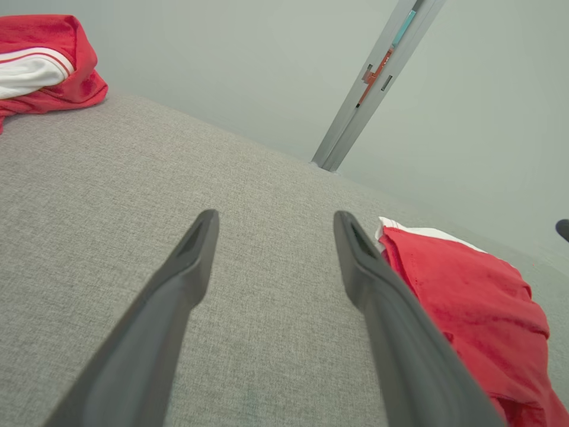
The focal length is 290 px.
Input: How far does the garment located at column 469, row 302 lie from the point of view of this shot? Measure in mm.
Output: 234 millimeters.
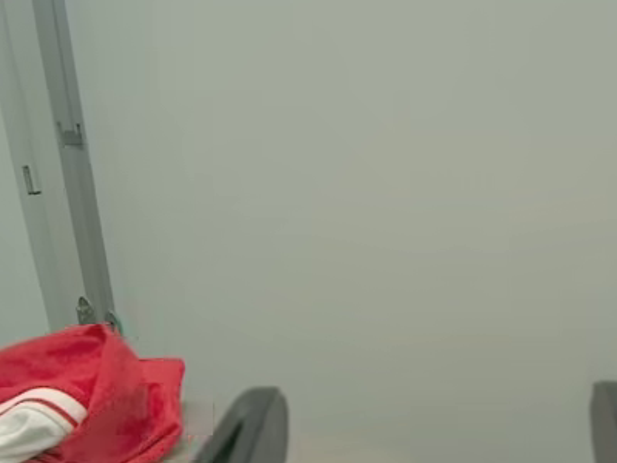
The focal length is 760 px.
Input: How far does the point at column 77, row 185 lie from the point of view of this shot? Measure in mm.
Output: 1091 millimeters.
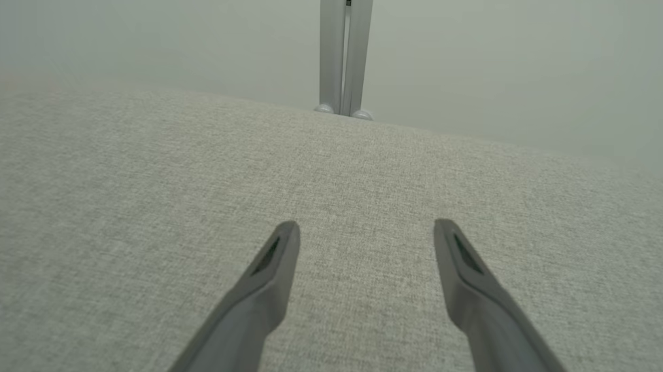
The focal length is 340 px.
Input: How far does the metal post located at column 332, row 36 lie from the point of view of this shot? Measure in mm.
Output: 537 millimeters.
